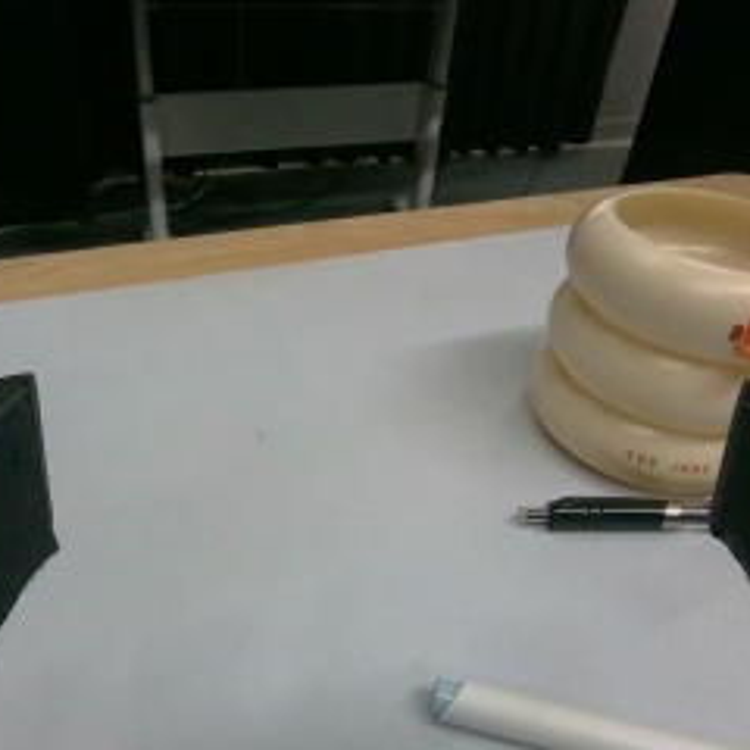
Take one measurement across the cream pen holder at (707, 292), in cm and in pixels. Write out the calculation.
Physical size ≈ 12.7 cm
Edge pixels: (653, 488), (733, 199)
Apparent size = √((733 - 653)² + (488 - 199)²) = 300 px
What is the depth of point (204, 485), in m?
0.270
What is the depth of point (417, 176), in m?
1.869
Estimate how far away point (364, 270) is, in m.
0.424
